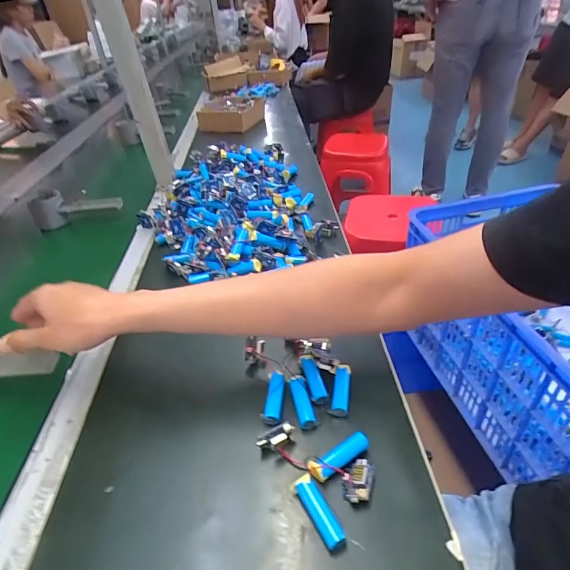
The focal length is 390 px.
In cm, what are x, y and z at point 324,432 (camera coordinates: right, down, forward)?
(3.5, 13.3, 35.0)

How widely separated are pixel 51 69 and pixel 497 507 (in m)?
2.57

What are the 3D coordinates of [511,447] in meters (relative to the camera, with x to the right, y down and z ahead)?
(0.384, 0.275, 0.657)

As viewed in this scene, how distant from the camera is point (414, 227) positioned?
83.9 centimetres

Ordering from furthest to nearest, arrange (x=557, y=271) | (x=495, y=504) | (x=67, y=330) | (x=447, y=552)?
(x=495, y=504) → (x=67, y=330) → (x=447, y=552) → (x=557, y=271)

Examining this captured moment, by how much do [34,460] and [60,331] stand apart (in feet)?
0.39

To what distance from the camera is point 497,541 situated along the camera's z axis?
0.40 metres

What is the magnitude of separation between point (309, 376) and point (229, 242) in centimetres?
23.3

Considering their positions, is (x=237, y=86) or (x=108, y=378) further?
(x=237, y=86)

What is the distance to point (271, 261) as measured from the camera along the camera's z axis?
501 mm

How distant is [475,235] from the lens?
28.9 centimetres

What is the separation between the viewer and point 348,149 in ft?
5.19

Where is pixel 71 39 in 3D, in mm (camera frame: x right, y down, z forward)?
(-1172, -1349, 2125)

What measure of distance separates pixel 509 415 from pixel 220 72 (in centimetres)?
154.3

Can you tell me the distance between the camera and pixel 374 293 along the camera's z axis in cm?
32.3

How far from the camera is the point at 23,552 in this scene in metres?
0.29

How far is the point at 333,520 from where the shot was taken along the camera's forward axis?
0.28m

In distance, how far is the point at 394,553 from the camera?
26.9cm

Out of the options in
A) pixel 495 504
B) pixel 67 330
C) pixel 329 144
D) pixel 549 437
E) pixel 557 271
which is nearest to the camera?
pixel 557 271

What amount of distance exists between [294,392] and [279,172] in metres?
0.49

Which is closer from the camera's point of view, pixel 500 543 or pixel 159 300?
pixel 159 300

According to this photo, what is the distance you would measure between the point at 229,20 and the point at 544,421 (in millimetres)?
2183

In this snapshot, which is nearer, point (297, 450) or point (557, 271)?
point (557, 271)
